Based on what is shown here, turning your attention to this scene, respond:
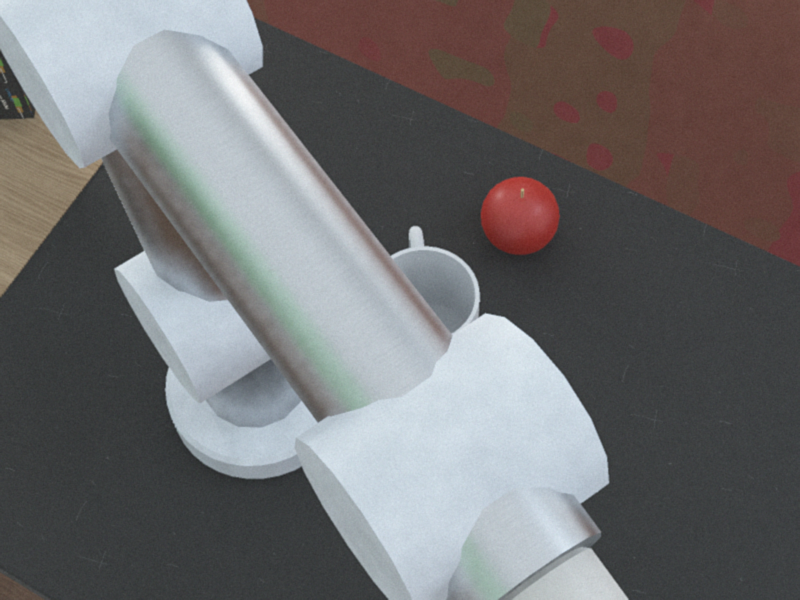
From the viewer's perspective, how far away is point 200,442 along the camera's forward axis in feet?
3.35

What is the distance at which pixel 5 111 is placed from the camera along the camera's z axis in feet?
3.92

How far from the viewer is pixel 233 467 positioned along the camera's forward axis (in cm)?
102.3

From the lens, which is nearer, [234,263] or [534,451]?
[534,451]

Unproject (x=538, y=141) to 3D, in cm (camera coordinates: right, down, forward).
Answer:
(17.9, -20.5, 175.6)

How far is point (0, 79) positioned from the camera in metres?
1.16

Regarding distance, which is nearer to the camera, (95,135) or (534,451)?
(534,451)

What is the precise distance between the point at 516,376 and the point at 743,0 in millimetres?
849

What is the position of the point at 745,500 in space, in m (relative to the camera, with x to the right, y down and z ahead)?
(0.261, 0.152, 1.026)

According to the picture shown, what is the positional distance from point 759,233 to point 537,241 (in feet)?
2.16

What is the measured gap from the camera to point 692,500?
1.03 metres

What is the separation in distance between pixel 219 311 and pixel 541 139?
957 millimetres

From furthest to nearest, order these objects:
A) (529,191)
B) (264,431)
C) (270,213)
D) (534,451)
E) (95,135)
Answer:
(529,191)
(264,431)
(95,135)
(270,213)
(534,451)

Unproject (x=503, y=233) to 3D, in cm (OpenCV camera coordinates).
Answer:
(8.3, -5.3, 109.1)

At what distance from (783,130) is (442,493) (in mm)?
997

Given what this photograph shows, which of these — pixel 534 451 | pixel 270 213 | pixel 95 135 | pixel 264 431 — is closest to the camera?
pixel 534 451

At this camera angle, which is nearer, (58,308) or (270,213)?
(270,213)

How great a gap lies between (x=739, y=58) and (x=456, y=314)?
526 millimetres

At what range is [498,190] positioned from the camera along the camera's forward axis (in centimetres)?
109.9

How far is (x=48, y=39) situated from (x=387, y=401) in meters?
0.25

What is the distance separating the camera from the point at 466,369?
642 mm

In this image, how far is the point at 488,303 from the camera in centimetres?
111.1

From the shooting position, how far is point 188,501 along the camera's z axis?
103.7 centimetres
